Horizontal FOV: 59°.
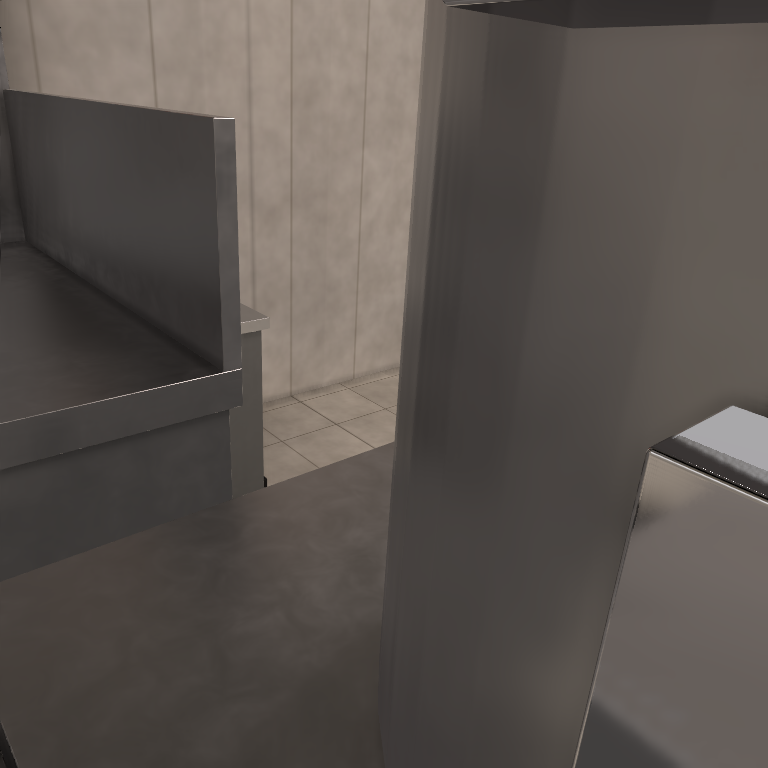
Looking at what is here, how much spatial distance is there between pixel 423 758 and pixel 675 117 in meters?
0.426

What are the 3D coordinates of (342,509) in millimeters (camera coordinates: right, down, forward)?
(-63, 190, 1026)

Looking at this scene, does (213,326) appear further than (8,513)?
Yes

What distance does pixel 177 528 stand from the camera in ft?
3.149

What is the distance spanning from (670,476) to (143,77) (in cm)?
273.8

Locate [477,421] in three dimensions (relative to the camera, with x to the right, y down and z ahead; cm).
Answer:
(4.8, 1.9, 34.6)

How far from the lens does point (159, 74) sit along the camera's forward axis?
2.507m

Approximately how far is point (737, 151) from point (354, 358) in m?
3.436

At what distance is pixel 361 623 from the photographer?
2.653ft

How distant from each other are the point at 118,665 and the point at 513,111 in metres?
0.698

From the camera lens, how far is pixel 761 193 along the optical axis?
0.201 metres

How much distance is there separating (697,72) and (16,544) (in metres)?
1.243

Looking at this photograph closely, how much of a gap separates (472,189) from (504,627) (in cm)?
21.9

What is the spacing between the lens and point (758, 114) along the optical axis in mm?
198

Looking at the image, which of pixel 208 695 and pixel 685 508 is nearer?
pixel 685 508

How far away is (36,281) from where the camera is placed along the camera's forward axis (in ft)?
5.806

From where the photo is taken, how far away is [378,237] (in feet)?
11.336

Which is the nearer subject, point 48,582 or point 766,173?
point 766,173

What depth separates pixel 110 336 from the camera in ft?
4.679

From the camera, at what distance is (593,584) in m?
0.284

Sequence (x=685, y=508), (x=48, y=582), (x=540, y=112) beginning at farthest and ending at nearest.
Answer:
(x=48, y=582) > (x=540, y=112) > (x=685, y=508)

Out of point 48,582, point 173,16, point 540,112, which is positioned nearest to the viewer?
point 540,112

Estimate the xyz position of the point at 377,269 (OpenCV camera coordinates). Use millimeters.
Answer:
(-34, -595, 3523)
